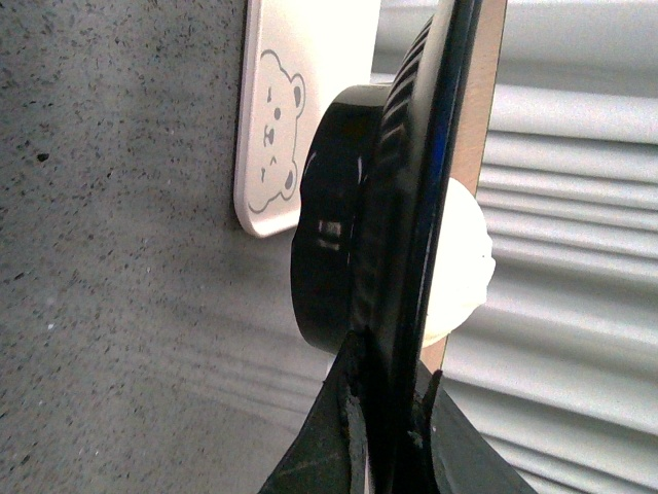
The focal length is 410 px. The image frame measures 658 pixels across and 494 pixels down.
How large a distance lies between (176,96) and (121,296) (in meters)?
0.104

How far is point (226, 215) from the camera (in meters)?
0.278

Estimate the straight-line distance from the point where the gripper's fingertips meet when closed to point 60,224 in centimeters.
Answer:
13.0

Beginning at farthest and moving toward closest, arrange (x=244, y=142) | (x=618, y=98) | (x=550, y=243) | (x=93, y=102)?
(x=550, y=243), (x=618, y=98), (x=244, y=142), (x=93, y=102)

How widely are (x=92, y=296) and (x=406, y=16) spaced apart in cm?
47.1

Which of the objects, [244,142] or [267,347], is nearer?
[244,142]

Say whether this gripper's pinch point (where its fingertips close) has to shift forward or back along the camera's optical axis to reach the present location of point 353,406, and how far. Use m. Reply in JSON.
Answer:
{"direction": "back", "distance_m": 0.029}

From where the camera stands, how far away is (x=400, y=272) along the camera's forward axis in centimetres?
7.1

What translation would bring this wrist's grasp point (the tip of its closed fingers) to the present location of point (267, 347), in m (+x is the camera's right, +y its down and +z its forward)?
(-0.069, 0.071, 0.302)

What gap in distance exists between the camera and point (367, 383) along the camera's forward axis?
79mm

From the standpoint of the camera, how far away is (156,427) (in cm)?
24.6

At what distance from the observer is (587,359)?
0.536 m

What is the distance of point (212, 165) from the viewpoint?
0.820 ft

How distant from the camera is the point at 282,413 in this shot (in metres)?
0.485

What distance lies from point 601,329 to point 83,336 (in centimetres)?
56.4

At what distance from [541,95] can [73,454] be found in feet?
1.696

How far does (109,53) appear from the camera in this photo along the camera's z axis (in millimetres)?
164

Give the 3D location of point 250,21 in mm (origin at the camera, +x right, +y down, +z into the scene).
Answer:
(-48, -139, 244)

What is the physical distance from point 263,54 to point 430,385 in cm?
25.5

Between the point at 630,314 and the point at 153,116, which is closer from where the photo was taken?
the point at 153,116

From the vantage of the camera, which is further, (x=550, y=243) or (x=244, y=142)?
(x=550, y=243)

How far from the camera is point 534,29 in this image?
17.54 inches

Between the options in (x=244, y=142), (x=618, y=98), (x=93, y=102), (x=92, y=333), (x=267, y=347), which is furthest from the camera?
(x=618, y=98)

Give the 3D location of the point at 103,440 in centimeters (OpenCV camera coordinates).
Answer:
(-11.3, 9.5, 20.3)

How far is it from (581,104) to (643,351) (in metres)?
0.316

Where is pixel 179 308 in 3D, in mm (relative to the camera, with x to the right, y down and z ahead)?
(-90, 34, 245)

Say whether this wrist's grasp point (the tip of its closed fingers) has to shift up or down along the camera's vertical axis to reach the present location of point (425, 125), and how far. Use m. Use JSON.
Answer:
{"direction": "up", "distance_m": 0.044}
